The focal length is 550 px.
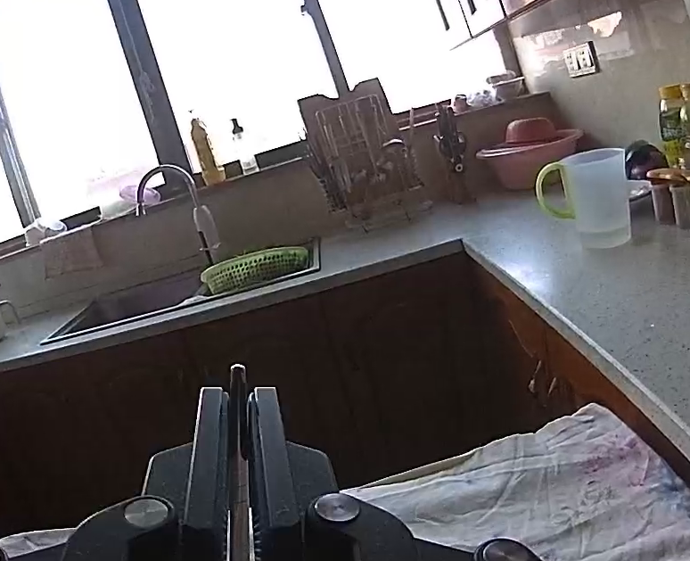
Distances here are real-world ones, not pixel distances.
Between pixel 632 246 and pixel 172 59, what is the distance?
1649mm

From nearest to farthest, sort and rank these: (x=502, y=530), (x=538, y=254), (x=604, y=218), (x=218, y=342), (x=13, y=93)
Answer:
(x=502, y=530) → (x=604, y=218) → (x=538, y=254) → (x=218, y=342) → (x=13, y=93)

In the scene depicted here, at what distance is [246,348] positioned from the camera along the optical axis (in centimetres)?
132.1

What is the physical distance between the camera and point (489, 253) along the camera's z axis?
1.101 meters

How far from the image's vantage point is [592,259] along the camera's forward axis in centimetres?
88.8

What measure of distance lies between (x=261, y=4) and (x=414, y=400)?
56.54 inches

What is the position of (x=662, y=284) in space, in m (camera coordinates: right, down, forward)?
(0.474, 0.009, 0.714)

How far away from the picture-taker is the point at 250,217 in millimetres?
1758

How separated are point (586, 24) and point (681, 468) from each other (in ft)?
4.186

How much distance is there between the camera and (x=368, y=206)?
63.70 inches

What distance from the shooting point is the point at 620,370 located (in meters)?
0.563

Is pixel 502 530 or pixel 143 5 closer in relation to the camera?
pixel 502 530

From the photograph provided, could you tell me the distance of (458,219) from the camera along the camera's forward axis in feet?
4.674

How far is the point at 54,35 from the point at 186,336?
54.81 inches

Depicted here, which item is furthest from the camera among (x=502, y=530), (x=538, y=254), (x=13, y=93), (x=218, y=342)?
(x=13, y=93)

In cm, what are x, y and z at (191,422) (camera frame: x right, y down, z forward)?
(-39.3, 37.6, 136.9)

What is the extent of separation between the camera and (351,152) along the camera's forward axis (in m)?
1.558

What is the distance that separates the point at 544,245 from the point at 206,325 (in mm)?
796

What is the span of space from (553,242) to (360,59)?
1.136 m

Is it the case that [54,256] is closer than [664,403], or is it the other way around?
[664,403]

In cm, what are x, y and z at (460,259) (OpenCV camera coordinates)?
(27.5, -4.8, 128.3)

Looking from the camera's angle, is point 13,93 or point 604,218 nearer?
point 604,218

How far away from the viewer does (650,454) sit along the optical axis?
47.8cm
